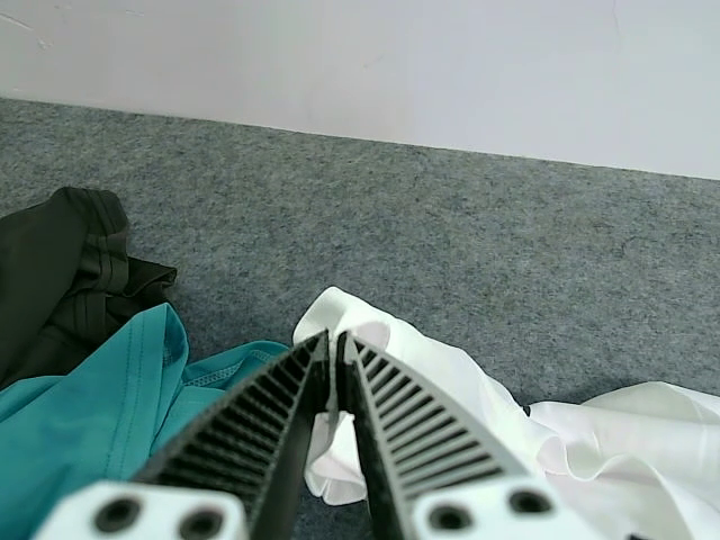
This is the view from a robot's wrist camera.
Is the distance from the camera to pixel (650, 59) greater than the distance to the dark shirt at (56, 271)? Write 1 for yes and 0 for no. 1
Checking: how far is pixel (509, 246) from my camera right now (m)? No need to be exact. 0.37 metres
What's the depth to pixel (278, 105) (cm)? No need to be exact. 43 centimetres
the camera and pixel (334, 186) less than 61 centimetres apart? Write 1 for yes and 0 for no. 1
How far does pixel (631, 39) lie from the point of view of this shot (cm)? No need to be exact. 35 centimetres
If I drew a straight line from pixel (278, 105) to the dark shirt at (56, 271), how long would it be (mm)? 218 millimetres
